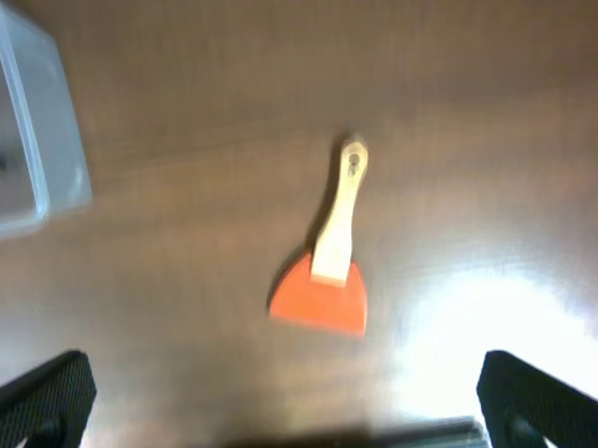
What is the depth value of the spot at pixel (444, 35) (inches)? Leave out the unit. 14.8
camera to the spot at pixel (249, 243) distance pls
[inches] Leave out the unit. 15.9
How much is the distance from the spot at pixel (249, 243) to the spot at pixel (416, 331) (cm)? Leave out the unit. 19.1
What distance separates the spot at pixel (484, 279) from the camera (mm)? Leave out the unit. 406
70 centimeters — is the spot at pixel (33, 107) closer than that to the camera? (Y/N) Y
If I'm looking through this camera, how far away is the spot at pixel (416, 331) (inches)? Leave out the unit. 16.3
